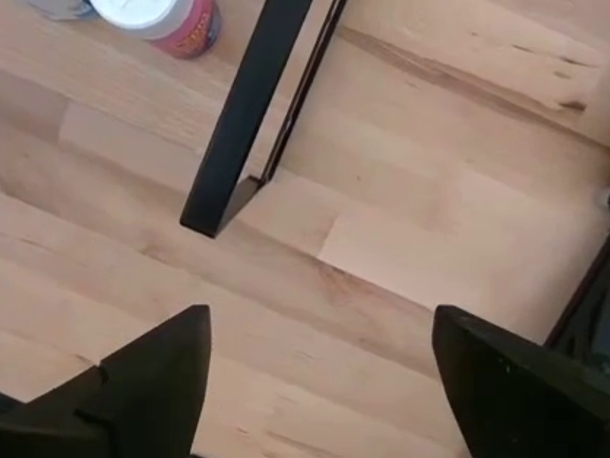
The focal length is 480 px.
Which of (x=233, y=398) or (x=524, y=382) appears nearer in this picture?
(x=524, y=382)

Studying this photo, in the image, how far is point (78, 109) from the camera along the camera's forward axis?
1.004 ft

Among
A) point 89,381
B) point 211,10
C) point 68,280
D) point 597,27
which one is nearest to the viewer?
point 89,381

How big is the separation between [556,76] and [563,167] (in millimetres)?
56

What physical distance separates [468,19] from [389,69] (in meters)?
0.054

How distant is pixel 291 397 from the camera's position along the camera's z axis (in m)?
0.340

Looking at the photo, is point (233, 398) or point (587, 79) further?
point (233, 398)

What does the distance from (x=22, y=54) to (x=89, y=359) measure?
21.0 cm

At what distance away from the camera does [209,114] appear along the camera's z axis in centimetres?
27.0

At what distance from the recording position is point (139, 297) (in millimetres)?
330

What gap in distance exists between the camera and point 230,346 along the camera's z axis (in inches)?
13.15

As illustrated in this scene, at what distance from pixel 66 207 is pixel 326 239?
180 mm

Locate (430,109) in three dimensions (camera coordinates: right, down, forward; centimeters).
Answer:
(7.8, -7.5, 30.2)

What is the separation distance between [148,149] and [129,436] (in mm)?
273

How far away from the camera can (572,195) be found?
1.016 feet

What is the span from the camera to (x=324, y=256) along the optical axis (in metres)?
0.320

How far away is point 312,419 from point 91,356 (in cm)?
16.9

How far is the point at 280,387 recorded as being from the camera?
1.111 ft

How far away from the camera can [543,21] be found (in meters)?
0.291

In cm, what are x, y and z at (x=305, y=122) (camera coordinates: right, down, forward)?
(0.0, -6.8, 30.4)

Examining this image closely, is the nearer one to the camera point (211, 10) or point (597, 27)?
point (211, 10)

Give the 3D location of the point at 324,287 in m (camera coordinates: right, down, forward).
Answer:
(0.013, 0.040, 0.324)

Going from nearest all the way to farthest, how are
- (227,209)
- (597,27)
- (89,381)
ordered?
1. (89,381)
2. (227,209)
3. (597,27)
